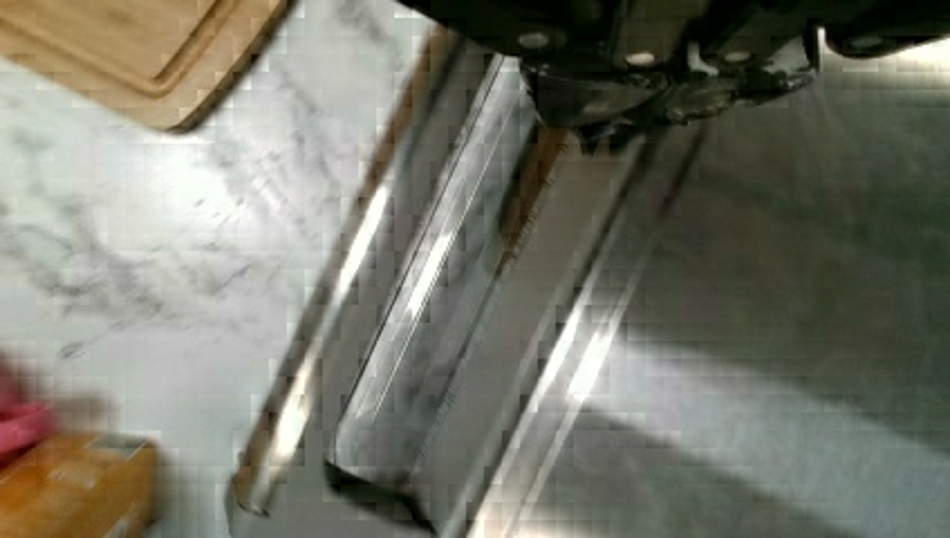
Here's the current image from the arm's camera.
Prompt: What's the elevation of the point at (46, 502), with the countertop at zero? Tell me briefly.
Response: It's 0.081 m up.

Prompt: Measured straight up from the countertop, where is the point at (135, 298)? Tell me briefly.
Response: Its height is 0.000 m.

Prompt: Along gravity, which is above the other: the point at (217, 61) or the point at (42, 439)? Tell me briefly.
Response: The point at (42, 439) is higher.

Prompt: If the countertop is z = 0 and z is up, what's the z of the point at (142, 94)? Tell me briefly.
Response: It's 0.020 m up.

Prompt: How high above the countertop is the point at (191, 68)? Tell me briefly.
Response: It's 0.020 m up.

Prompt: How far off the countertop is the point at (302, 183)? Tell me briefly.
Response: It's 0.000 m up.

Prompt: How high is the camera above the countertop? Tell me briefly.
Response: The camera is at 0.386 m.

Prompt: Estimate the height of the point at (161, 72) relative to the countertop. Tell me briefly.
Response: Its height is 0.020 m.

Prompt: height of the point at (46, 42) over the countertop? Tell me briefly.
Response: Its height is 0.019 m.

